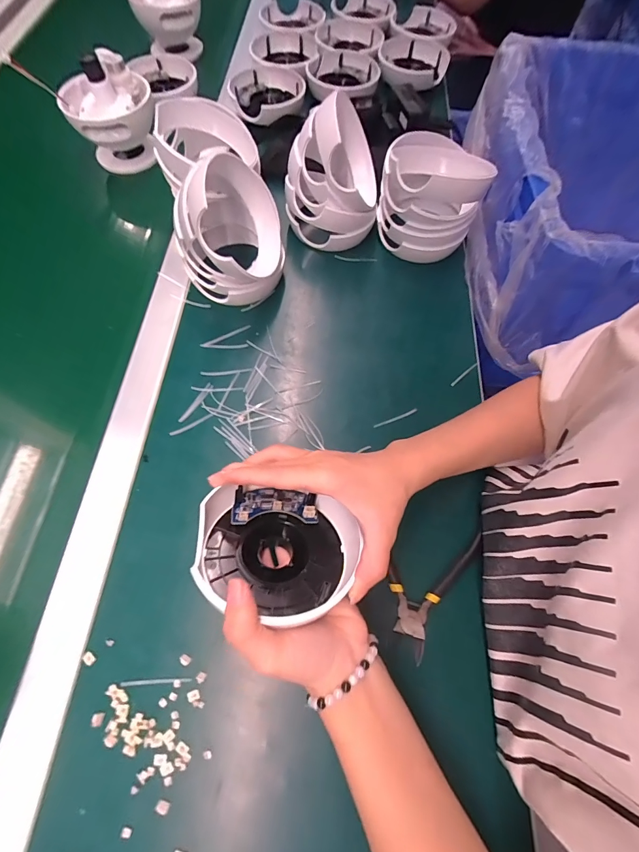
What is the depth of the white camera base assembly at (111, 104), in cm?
50.1
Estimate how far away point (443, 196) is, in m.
0.386
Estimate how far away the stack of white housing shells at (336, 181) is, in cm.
43.9
